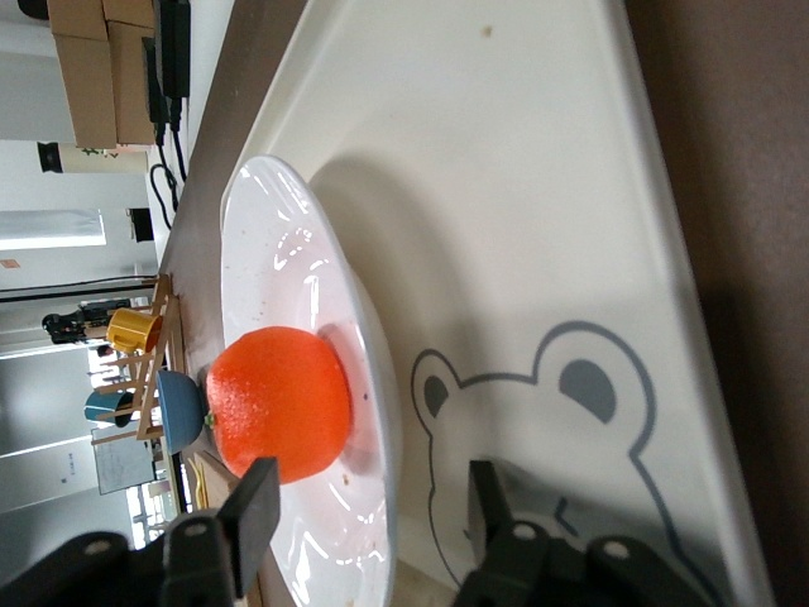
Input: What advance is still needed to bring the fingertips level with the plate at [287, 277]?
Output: Approx. 123 mm
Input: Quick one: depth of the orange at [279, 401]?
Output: Approx. 211 mm
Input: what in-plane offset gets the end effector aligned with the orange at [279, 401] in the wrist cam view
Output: Left: 44 mm, up: 13 mm
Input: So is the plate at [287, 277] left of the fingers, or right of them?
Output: Left
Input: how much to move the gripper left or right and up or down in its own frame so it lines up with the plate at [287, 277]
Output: Left: 56 mm, up: 62 mm
